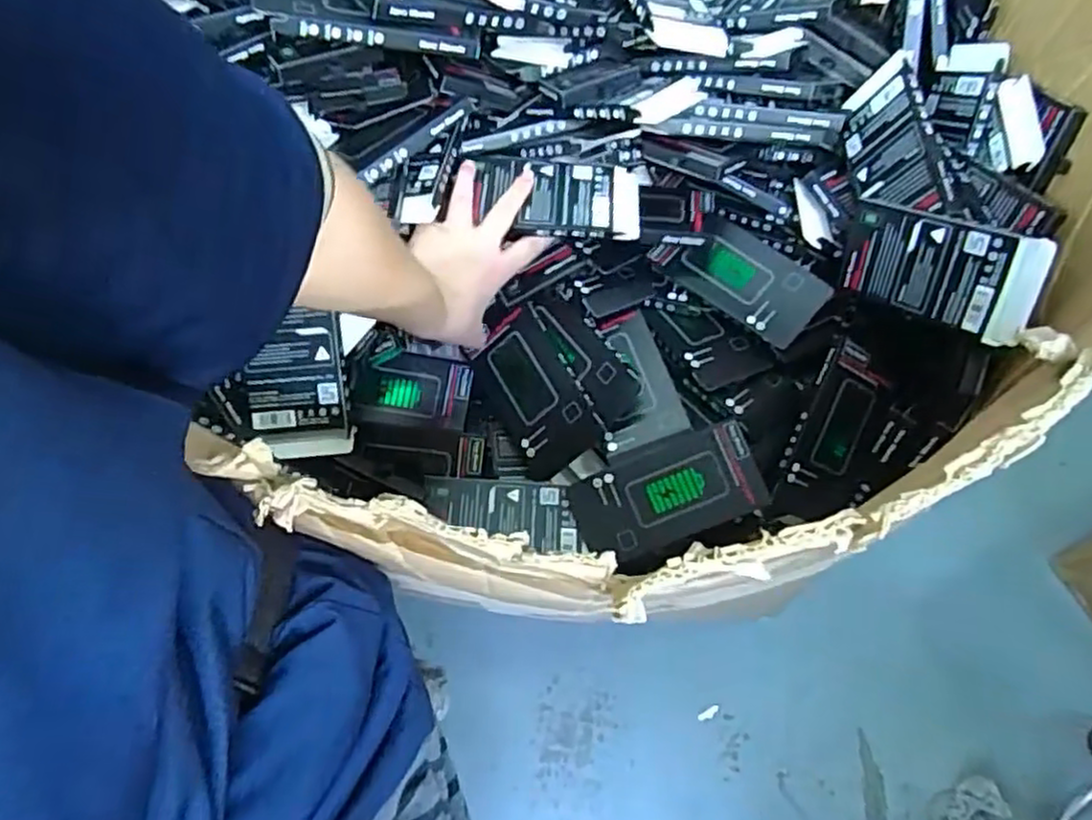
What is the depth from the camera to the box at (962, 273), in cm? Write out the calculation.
Edges: (846, 255), (1041, 297)
Physical span across the view ≈ 15.2 cm
Apparent span = √((1041 - 846)² + (297 - 255)²) = 199 px
Focal length ≈ 720 px
Depth = focal length × physical span / apparent span = 720 × 15.2 / 199 = 55.0 cm
